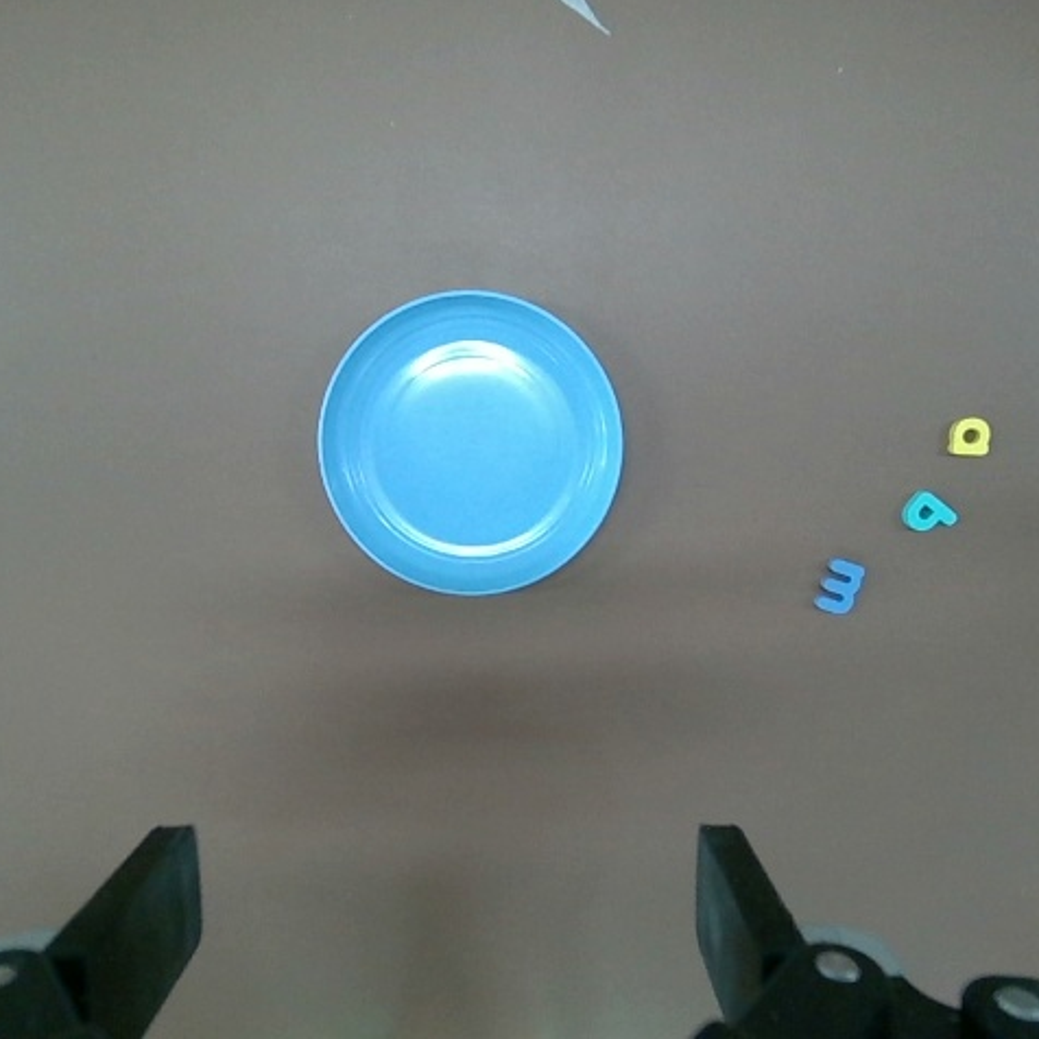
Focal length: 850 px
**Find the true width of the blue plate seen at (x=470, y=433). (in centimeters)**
19.5

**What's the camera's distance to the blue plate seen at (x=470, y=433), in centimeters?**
56.5

